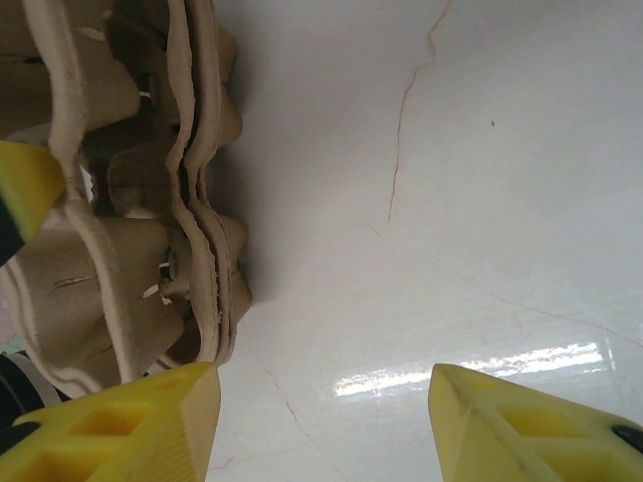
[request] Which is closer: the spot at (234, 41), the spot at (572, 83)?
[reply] The spot at (572, 83).
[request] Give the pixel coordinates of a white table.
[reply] (472, 181)
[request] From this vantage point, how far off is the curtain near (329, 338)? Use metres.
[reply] No curtain in view.
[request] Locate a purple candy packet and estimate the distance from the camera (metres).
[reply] Not in view.
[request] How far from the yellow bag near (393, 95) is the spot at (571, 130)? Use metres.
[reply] No yellow bag visible.
